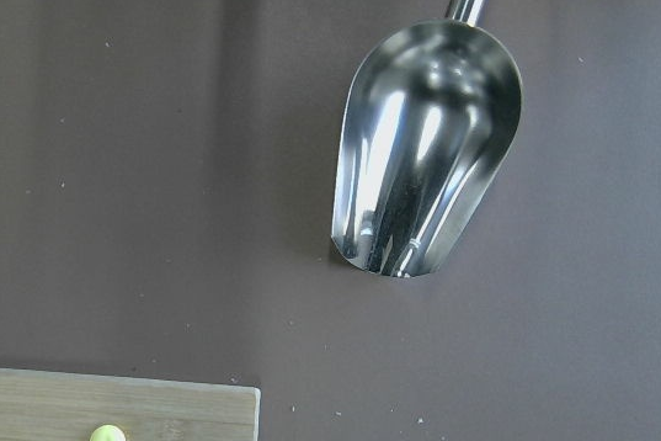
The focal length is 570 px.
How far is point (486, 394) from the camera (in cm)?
35.6
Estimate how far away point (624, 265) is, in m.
0.350
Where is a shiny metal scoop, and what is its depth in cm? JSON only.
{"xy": [432, 116], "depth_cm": 33.1}
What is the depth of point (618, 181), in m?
0.350
